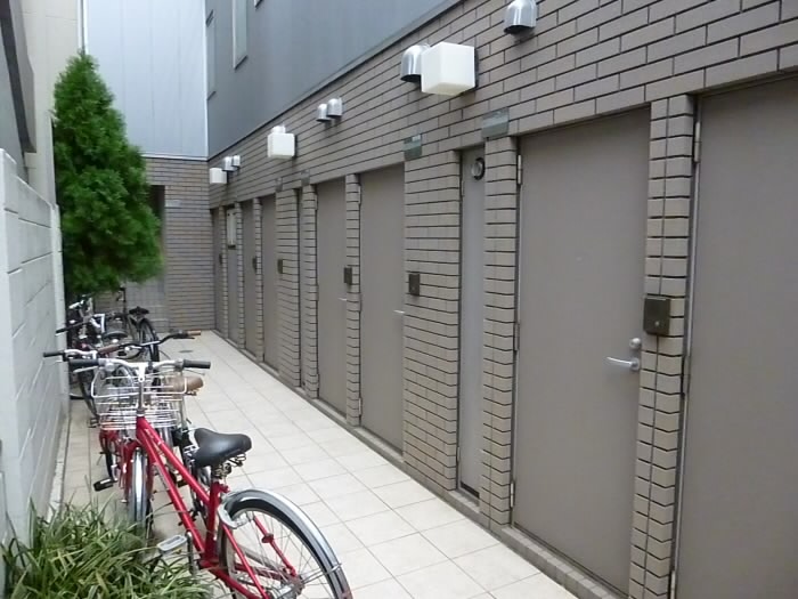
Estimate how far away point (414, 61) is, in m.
3.335
